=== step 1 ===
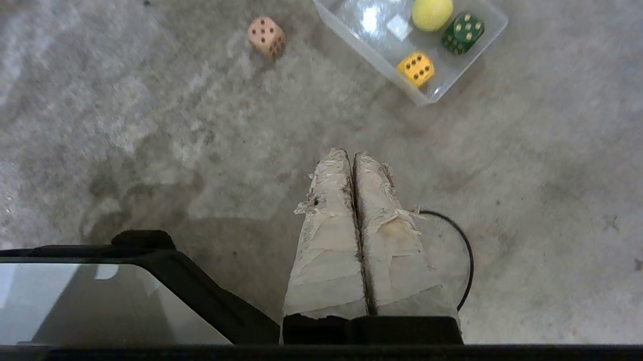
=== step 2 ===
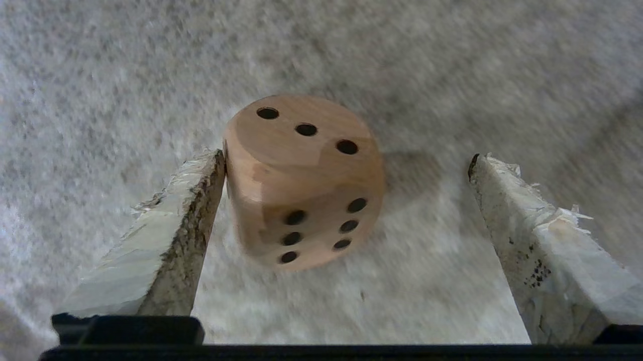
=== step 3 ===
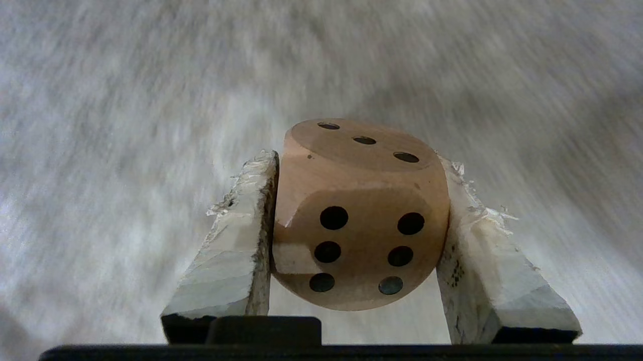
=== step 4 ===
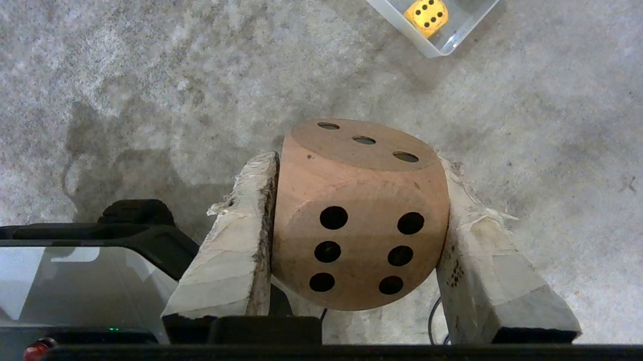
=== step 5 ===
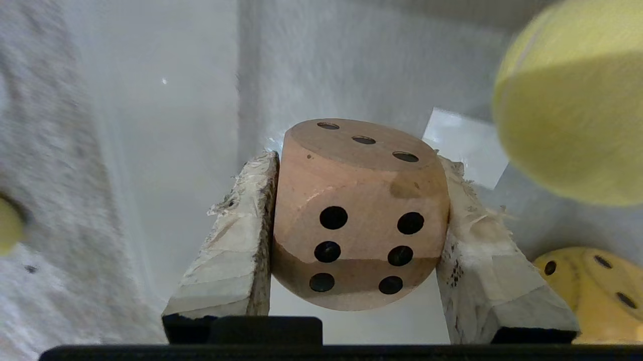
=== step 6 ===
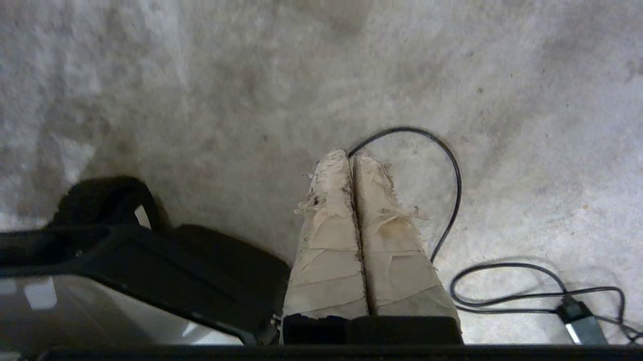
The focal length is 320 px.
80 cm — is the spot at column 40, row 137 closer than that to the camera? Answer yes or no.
Yes
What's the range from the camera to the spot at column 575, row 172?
Its depth is about 48.1 cm.
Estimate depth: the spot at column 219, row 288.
It's about 34.1 cm away.
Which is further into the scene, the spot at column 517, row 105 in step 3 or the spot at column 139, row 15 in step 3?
The spot at column 139, row 15 in step 3 is further.
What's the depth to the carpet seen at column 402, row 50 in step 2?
It's roughly 13.2 cm from the lens.
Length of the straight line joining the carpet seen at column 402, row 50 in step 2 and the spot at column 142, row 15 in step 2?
That's roughly 12.5 cm.
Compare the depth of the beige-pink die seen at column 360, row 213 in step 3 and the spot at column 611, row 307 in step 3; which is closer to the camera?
It looks like the beige-pink die seen at column 360, row 213 in step 3 is nearer.
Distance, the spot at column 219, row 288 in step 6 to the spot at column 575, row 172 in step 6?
Around 52.3 cm, point to point.
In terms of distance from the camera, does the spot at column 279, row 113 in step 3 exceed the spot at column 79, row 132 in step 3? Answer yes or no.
No
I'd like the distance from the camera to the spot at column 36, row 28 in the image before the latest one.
Somewhere near 21.1 cm.
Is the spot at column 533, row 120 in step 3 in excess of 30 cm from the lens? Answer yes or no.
No
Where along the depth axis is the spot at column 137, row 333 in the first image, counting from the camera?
Approximately 34.7 cm.
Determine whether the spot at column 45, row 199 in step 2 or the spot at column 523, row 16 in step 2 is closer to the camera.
Looks like the spot at column 523, row 16 in step 2.
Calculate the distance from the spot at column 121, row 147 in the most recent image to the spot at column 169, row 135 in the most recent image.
Best guess: 8.1 cm.
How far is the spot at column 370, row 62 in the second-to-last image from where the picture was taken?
The depth is 15.5 cm.
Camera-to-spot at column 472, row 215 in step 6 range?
Roughly 51.3 cm.
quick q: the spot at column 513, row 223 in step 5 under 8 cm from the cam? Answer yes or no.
No
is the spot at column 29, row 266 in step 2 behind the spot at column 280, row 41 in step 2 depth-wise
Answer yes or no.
Yes
